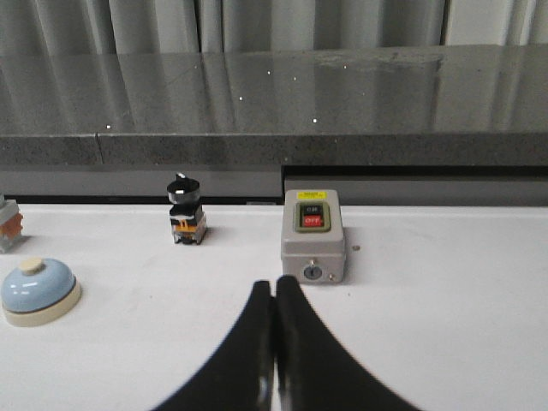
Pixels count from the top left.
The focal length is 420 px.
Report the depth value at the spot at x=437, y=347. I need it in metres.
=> Around 0.321 m.
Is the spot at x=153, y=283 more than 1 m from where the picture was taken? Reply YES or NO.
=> NO
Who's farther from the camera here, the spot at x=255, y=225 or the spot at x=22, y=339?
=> The spot at x=255, y=225.
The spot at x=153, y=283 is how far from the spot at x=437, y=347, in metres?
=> About 0.254 m.
